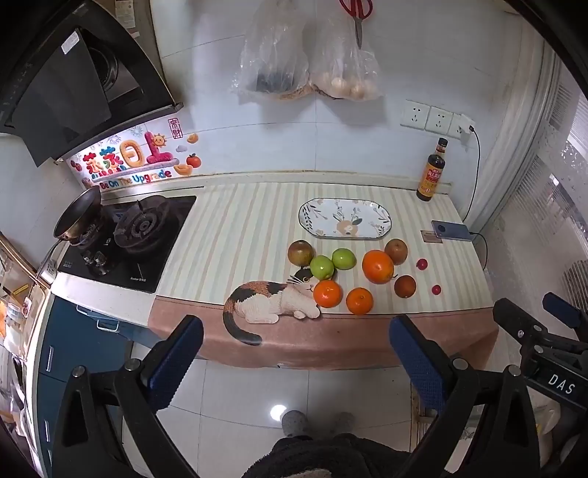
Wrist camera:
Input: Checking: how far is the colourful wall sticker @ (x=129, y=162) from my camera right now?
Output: 705 mm.
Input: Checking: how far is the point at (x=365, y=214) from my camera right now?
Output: 671 mm.
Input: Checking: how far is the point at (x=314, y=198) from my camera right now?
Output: 736 mm.
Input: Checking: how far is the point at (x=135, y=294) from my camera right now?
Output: 534 mm.
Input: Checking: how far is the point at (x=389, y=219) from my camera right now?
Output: 630 mm.
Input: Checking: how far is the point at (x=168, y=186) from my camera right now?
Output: 804 mm.
